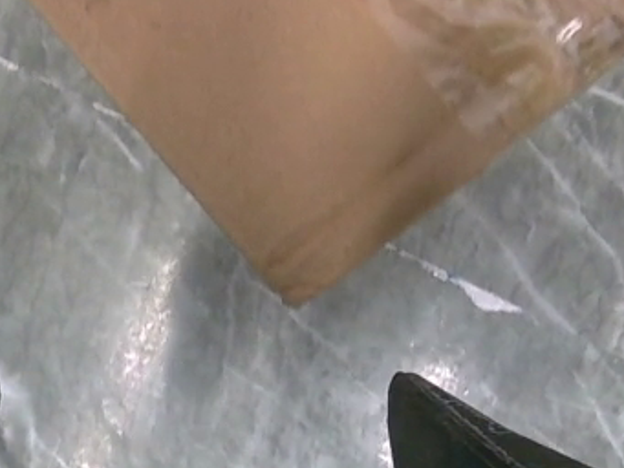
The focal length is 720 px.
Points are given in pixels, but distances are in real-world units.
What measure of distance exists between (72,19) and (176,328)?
13.3 cm

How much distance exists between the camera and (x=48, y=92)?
0.26 m

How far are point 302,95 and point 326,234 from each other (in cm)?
3.1

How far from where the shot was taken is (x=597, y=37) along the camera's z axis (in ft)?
0.54

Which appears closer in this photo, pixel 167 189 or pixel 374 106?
pixel 374 106

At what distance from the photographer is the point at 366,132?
0.527ft

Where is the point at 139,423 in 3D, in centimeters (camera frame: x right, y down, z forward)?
(-6.5, 7.2, 26.2)

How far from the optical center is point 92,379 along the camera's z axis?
262 mm

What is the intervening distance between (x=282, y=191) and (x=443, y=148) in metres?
0.04

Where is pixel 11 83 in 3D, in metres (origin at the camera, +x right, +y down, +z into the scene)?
(-0.112, -0.057, 0.260)

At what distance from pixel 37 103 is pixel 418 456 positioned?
0.20 metres

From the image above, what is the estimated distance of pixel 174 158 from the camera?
0.16m

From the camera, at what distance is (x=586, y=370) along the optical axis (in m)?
0.27

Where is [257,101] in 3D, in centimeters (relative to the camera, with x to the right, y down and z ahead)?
(-1.2, -2.9, 16.0)

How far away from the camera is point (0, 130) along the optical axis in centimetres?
26.0

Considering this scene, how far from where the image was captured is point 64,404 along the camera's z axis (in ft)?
0.86

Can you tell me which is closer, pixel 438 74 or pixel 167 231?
pixel 438 74

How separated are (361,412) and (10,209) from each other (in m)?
0.15

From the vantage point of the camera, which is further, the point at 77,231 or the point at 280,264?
the point at 77,231

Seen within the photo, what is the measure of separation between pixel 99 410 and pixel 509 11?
19.4 centimetres

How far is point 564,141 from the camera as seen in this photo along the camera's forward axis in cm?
26.7
